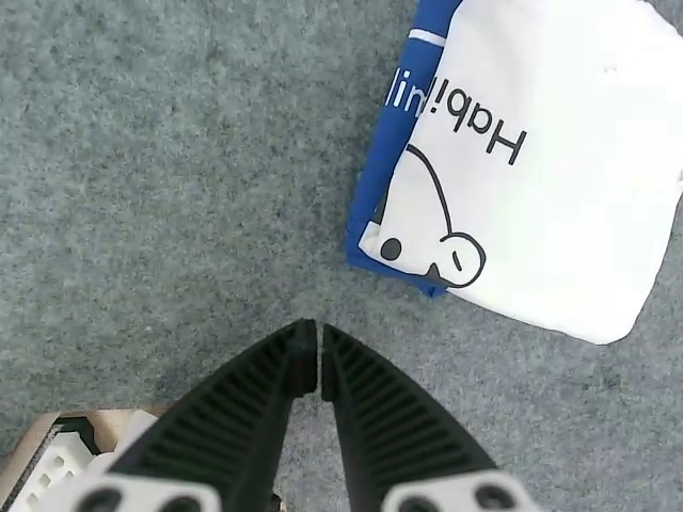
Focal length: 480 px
Estimate, in the real 3D scene, the distance from the folded white shirt at column 555, row 160 to the folded blue shirt at column 390, row 181. Report lengths in mm. Digits only.

90

Estimate depth: pixel column 523, row 111. Report lengths in mm. Digits only.

245

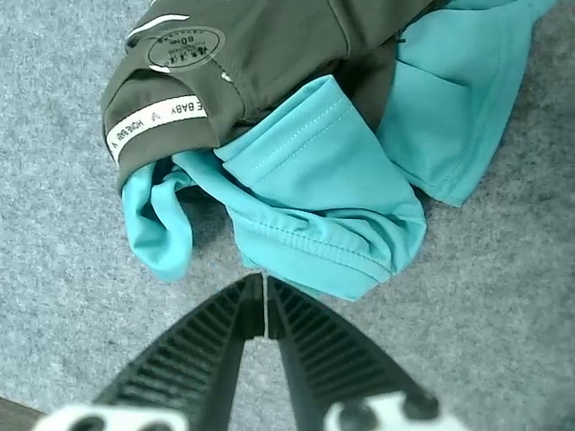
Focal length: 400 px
Estimate, in the real 3D scene, the distance from the dark shirt at column 269, row 54 to pixel column 562, row 273. Report lengths in mm. Digits only.

203

Estimate depth: pixel column 285, row 201. Report lengths in mm. Digits only.

208

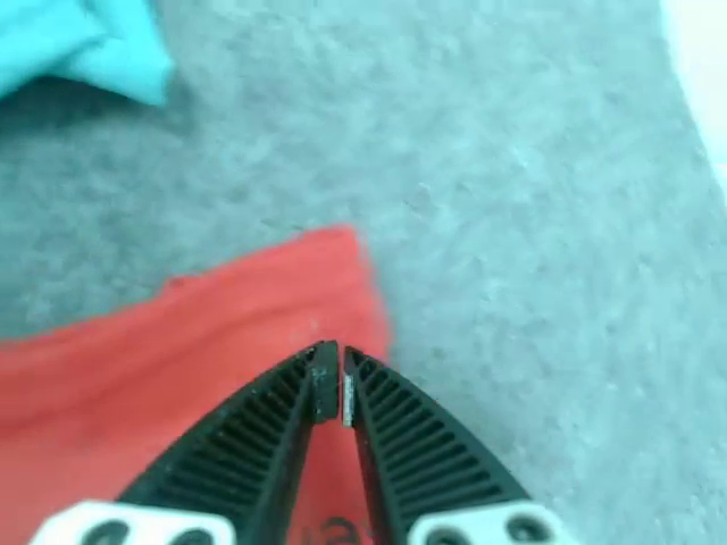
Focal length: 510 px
Estimate, in the real 3D scene, the distance from pixel column 701, row 421 to the red shirt at column 170, row 341. Report lengths in mm. Digits only.

228

Estimate depth: the red shirt at column 170, row 341. Report lengths in mm. Digits only.

143

